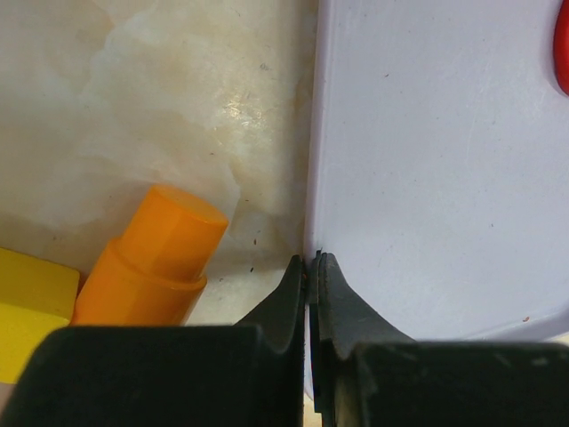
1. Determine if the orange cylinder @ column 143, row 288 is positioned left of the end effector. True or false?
true
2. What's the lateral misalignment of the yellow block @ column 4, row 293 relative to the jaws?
left 0.079 m
